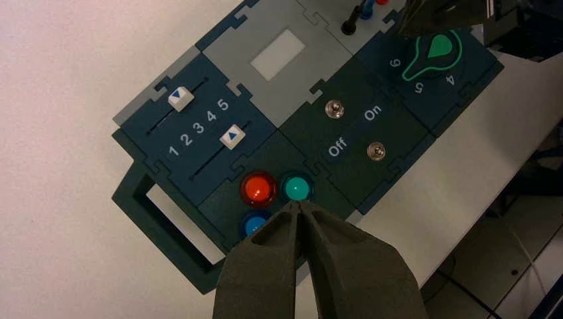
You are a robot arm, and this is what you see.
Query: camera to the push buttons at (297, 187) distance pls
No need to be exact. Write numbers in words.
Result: Two hundred forty-three millimetres.
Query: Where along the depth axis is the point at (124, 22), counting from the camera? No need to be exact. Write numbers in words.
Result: Three hundred forty-three millimetres.
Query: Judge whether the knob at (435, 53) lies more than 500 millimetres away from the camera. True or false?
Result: False.
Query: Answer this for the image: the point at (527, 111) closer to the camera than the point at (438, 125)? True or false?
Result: False.
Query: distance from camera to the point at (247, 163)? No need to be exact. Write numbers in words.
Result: Two hundred fifty-one millimetres.
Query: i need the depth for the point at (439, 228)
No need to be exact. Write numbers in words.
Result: Three hundred thirty-six millimetres.
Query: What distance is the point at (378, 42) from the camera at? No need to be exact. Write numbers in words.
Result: Two hundred sixty-four millimetres.
